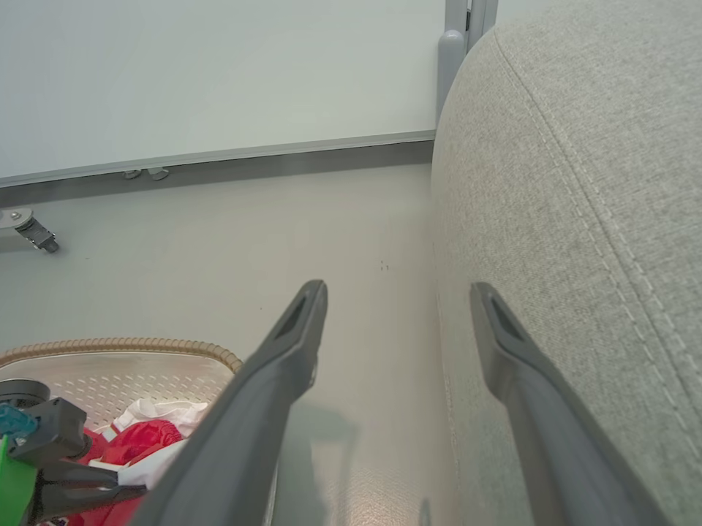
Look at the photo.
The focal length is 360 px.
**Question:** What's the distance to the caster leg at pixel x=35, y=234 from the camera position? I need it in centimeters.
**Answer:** 63.9 cm

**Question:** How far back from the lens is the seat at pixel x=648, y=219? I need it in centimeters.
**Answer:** 11.3 cm

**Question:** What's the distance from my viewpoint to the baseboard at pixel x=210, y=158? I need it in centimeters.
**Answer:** 69.3 cm

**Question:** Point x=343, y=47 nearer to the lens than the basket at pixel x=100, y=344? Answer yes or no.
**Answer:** No

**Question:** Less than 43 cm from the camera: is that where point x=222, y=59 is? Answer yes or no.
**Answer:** No

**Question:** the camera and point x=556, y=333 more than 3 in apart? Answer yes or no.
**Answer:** Yes

